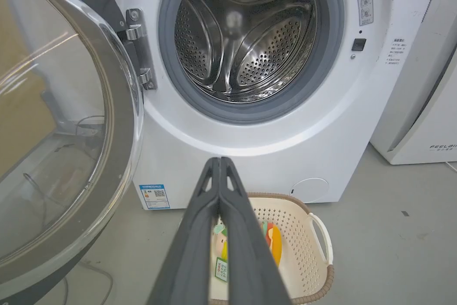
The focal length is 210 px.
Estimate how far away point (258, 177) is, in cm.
57.5
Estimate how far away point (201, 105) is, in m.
0.468
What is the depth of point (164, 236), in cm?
61.9
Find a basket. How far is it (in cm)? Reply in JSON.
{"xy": [306, 268], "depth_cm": 45.3}
